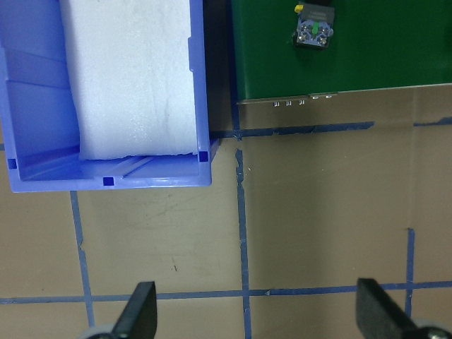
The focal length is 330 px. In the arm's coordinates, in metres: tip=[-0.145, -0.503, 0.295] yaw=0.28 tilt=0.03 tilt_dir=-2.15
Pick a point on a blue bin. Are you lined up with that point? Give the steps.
Blue bin: at (39, 123)
Going straight down, the gripper lands at: (243, 182)
Gap right in the image ≈ -0.222 m
Gap up in the image ≈ 0.086 m
Image right, in the arm's axes = (cos(yaw), sin(yaw)) = (cos(0.28), sin(0.28)) = (0.961, 0.276)
Image up, in the arm's axes = (-sin(yaw), cos(yaw)) = (-0.276, 0.961)
Move = gap right × image right + gap up × image up = -0.222 × (0.961, 0.276) + 0.086 × (-0.276, 0.961) = (-0.237, 0.021) m
Goal = tip + move = (-0.145, -0.503) + (-0.237, 0.021) = (-0.382, -0.482) m
Distance to move = √((-0.237)² + 0.021²) = 0.238 m
Lined up (within 0.02 m)? 0.238 ≥ 0.02, so no
